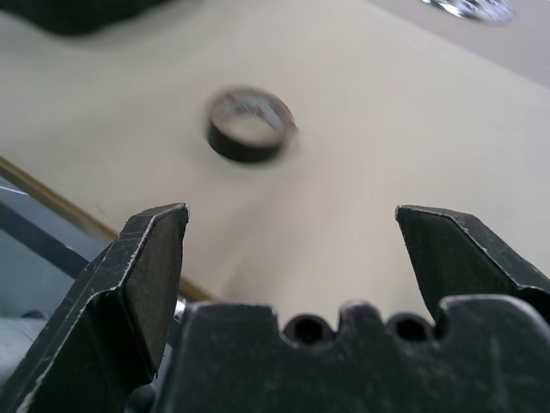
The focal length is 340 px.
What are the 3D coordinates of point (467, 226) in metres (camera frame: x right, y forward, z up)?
(0.042, 0.073, -0.005)

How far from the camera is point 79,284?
0.060m

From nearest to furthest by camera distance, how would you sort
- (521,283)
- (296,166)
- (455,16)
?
1. (521,283)
2. (296,166)
3. (455,16)

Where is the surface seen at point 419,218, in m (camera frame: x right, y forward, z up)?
(0.039, 0.091, -0.004)

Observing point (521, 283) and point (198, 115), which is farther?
point (198, 115)

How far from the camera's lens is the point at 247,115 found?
201mm

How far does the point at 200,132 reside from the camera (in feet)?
0.631

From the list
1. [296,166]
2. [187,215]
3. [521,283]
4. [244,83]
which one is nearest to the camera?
[521,283]

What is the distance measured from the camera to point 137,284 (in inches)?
2.45

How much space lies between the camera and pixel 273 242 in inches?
6.33

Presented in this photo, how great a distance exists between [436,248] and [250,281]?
0.276 feet

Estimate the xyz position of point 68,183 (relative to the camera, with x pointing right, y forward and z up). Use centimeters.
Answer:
(-9.4, 15.5, 0.9)

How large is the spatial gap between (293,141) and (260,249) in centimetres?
7.8

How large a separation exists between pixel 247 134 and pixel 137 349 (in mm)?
148

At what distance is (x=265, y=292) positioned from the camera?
146 mm

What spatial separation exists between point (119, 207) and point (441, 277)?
132mm

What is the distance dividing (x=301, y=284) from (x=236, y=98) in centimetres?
11.6

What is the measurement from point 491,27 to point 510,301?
20.05 inches

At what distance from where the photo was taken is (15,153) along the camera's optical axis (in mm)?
156

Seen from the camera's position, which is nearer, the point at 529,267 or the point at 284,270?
the point at 529,267

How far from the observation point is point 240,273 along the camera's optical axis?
14.8 cm

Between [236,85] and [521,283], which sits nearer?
[521,283]

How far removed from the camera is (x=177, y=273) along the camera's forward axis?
91 mm
